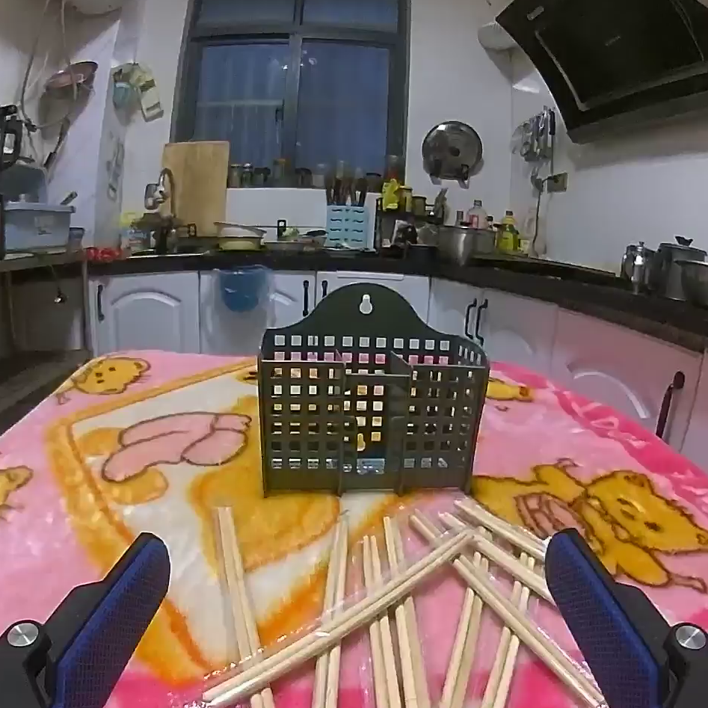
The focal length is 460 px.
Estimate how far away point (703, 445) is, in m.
0.468
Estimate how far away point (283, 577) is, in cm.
26.4
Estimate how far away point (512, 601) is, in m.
0.245
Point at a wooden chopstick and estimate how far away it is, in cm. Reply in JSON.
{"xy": [261, 673], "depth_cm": 18.4}
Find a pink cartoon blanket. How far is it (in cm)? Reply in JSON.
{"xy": [149, 440], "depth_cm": 44.0}
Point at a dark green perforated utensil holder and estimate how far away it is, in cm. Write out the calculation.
Position in the image: (369, 400)
Opposite edges: (259, 389), (486, 387)
Apparent span = √((486 - 259)² + (389 - 387)²) = 227 px
Real span ≈ 17.5 cm
Depth = focal length · real span / apparent span = 460 · 17.5 / 227 = 35.5 cm
